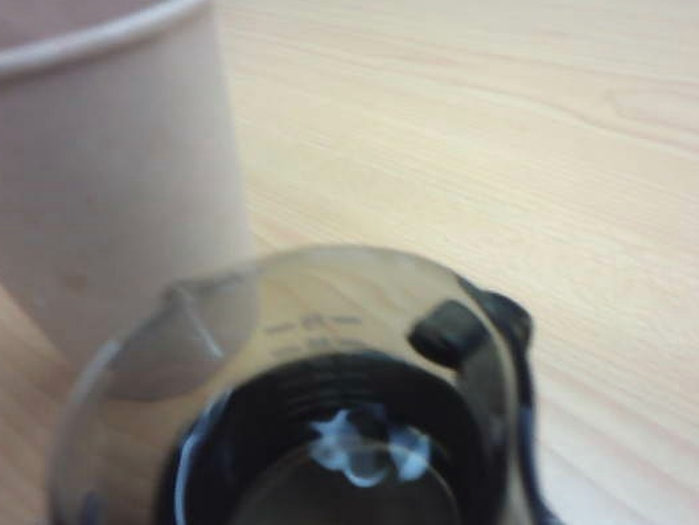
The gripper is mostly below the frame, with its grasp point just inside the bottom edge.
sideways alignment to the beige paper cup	4.3 cm left
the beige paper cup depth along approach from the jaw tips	4.0 cm
